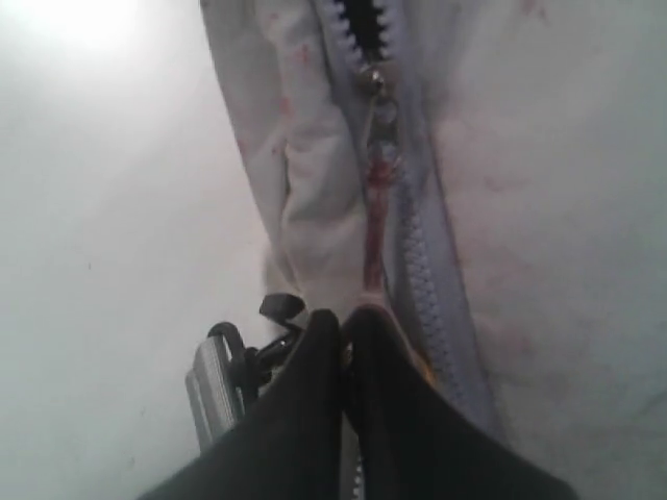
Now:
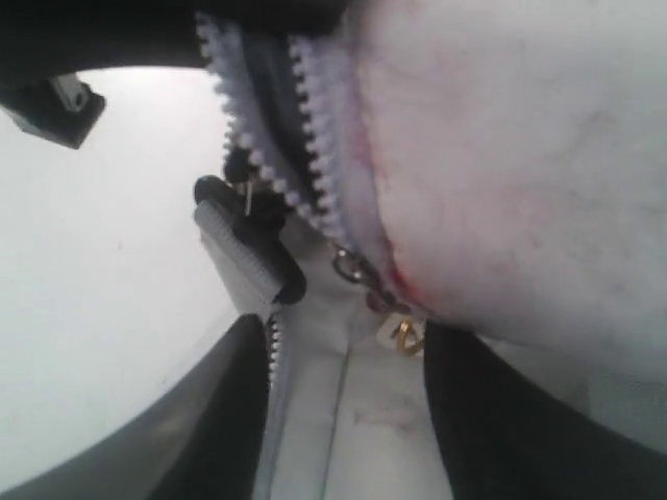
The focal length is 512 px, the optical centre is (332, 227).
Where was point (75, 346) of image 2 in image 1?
[44, 370]
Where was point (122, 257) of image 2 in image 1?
[96, 273]
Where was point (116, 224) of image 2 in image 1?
[89, 237]
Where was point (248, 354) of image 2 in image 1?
on the gripper
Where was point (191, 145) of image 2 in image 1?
[171, 152]
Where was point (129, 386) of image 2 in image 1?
[105, 414]
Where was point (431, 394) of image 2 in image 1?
on the gripper
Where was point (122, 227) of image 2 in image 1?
[96, 240]
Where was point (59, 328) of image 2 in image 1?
[27, 351]
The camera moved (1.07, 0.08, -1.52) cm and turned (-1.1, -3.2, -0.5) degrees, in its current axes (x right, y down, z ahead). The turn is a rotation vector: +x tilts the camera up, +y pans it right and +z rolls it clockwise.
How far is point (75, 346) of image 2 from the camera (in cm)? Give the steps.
Same point in image 1: (44, 370)
Lens distortion: small
Corrected for the turn = (44, 370) rotated by (1.1, 3.2, 0.5) degrees = (81, 353)
Shift in y = 353 - 346 = 7 px, too small to triangulate
Depth: about 30.9 cm
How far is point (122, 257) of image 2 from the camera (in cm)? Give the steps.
Same point in image 1: (96, 273)
Lens distortion: small
Corrected for the turn = (96, 273) rotated by (1.1, 3.2, 0.5) degrees = (130, 260)
Shift in x = 130 - 122 = 8 px, too small to triangulate
Depth: about 31.7 cm
